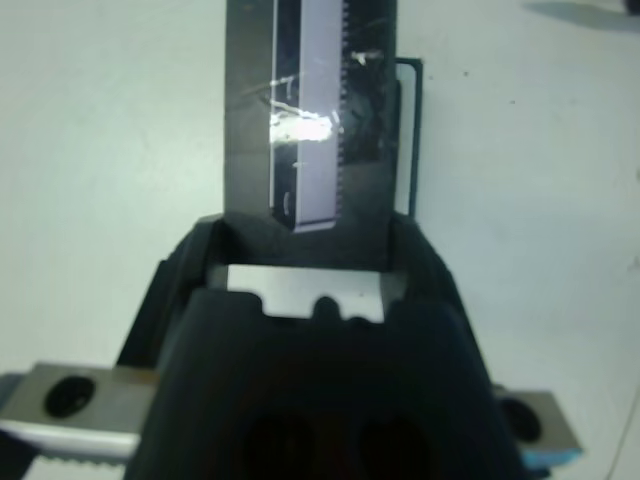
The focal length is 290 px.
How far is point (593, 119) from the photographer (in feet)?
0.535

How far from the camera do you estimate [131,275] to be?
0.173m

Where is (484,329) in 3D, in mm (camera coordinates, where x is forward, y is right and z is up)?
(163, 100, -49)

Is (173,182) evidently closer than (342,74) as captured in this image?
No

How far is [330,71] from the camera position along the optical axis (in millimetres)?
92

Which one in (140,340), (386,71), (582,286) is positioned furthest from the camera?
(582,286)

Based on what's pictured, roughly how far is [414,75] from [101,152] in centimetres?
18.9

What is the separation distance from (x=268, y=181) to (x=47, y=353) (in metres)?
0.183

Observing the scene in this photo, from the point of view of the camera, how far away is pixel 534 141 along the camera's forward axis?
0.539 ft

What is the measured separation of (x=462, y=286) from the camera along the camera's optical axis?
0.164 metres

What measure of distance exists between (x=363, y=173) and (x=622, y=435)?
0.720ft

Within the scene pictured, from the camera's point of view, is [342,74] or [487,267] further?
[487,267]

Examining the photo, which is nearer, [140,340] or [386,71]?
[140,340]

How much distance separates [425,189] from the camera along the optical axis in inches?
6.56

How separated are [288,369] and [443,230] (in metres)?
0.146

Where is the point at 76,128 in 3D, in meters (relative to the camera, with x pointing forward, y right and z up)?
(0.177, -0.137, 0.069)

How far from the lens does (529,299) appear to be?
0.162m

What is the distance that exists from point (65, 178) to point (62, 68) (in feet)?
0.228

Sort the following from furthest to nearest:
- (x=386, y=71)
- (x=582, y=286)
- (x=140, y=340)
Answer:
(x=582, y=286) > (x=386, y=71) > (x=140, y=340)

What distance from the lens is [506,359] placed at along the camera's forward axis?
161 millimetres

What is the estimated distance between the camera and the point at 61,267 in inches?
6.90

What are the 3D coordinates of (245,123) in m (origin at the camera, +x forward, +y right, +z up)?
(0.097, -0.019, 0.039)

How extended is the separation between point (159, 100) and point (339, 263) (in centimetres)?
15.4
